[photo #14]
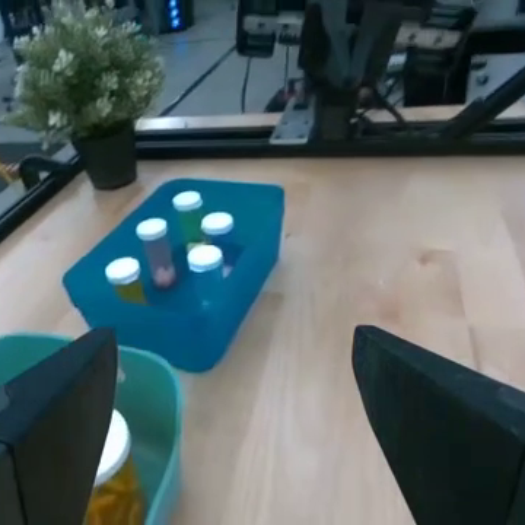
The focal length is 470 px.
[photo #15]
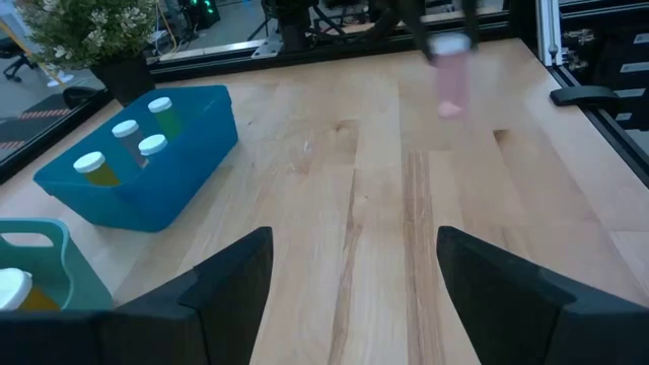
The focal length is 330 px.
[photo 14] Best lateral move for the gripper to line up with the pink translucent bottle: left.
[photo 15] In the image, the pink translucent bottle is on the right.
